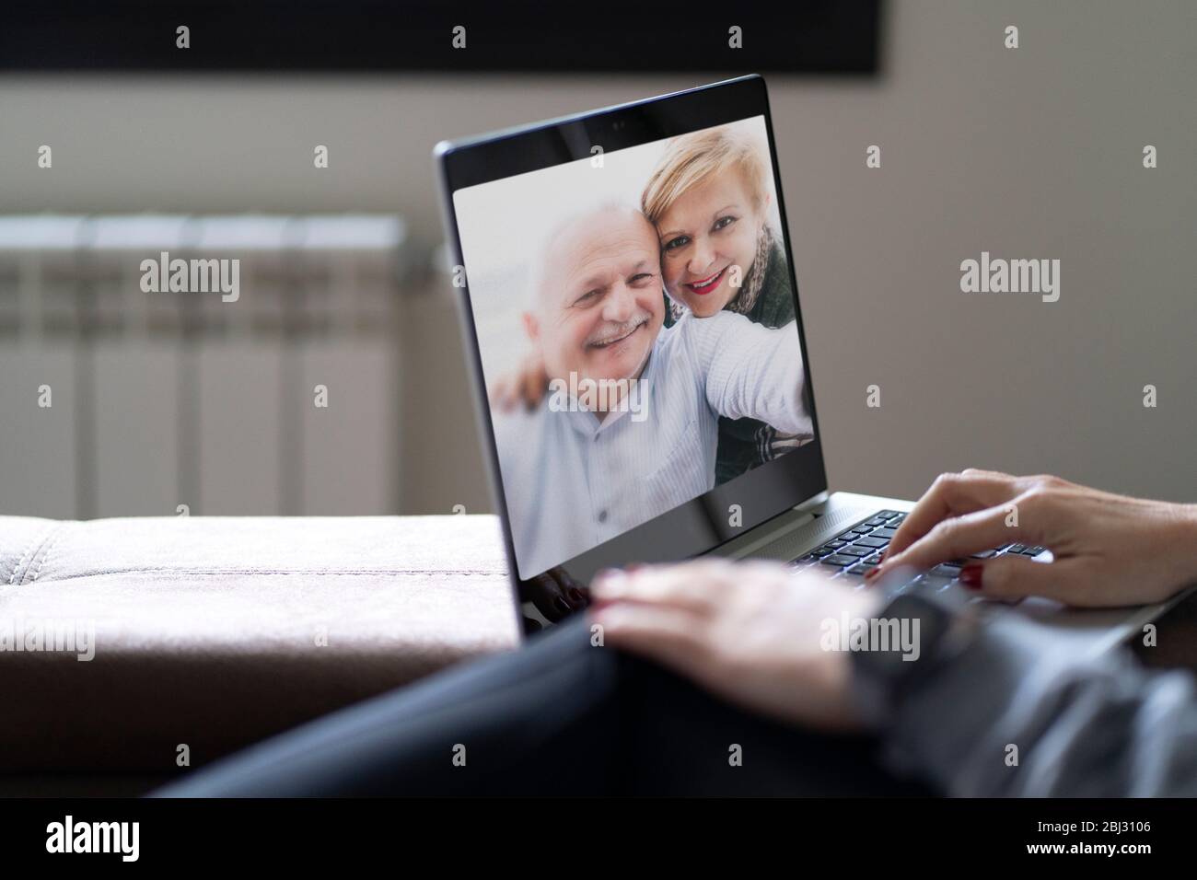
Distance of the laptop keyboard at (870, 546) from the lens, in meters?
1.16 m.
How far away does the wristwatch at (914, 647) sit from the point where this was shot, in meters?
0.77 m.
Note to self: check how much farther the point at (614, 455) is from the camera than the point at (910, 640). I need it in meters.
0.27 m.
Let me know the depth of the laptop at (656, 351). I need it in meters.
1.07 m.
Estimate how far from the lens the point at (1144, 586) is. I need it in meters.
1.03 m.
